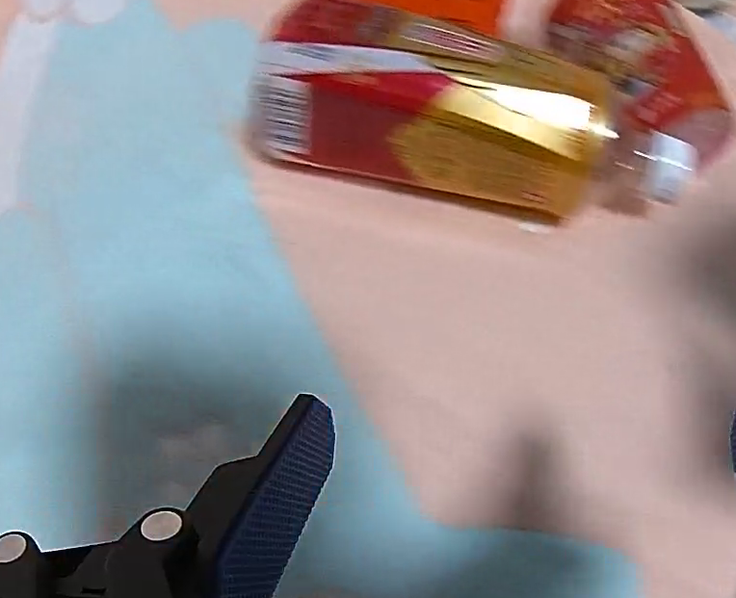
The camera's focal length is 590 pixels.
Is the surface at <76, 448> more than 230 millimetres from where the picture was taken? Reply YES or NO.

NO

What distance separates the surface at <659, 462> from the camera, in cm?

The surface at <659, 462> sits about 18.0 centimetres away.

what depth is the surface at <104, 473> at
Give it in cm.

Estimated at 17.5 centimetres.

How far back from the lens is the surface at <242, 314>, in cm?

I'd say 21.3 centimetres.

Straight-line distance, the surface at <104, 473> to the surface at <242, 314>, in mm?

They're about 76 millimetres apart.

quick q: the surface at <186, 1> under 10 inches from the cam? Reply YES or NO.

NO

